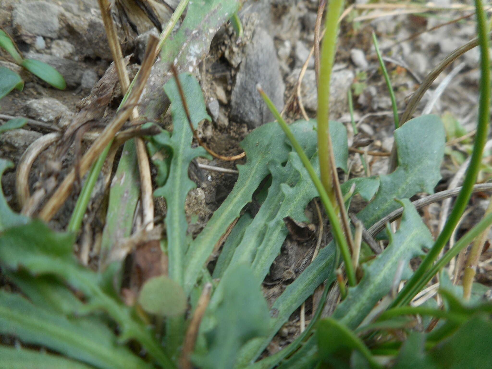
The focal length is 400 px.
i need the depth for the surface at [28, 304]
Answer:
about 3.4 in
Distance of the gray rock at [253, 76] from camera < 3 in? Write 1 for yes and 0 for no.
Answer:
0
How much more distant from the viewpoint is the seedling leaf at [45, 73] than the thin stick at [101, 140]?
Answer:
about 1.1 in
